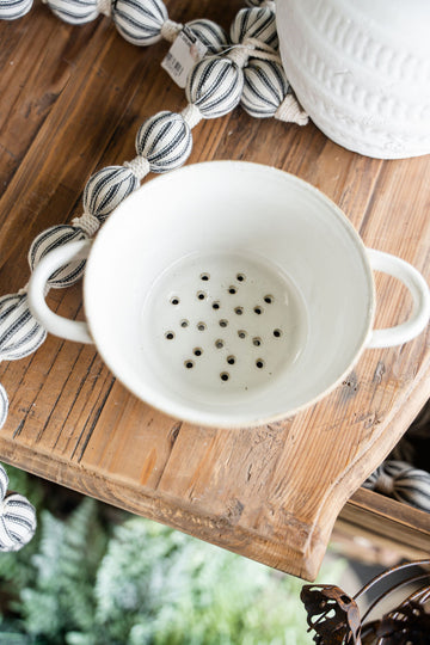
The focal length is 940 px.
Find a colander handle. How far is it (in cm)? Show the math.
Pixel: (40, 293)
Endpoints: (56, 249), (57, 335)
Span in the image = sqrt((57 - 56)^2 + (335 - 249)^2) = 86 px
True span: about 4.6 cm
Depth = focal length * true span / span in the image = 940 * 4.6 / 86 = 50.3 cm
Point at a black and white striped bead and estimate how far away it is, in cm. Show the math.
Pixel: (215, 86)
Endpoints: (203, 116), (225, 59)
Span in the image = sqrt((225 - 203)^2 + (116 - 59)^2) = 61 px
True span: about 3.9 cm
Depth = focal length * true span / span in the image = 940 * 3.9 / 61 = 60.1 cm
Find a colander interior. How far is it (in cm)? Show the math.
Pixel: (228, 294)
Endpoints: (85, 284), (372, 301)
Span in the image = sqrt((372 - 85)^2 + (301 - 284)^2) = 288 px
True span: about 17.4 cm
Depth = focal length * true span / span in the image = 940 * 17.4 / 288 = 56.8 cm
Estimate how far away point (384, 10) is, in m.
0.504
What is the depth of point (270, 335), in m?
0.588
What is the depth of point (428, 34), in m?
0.505
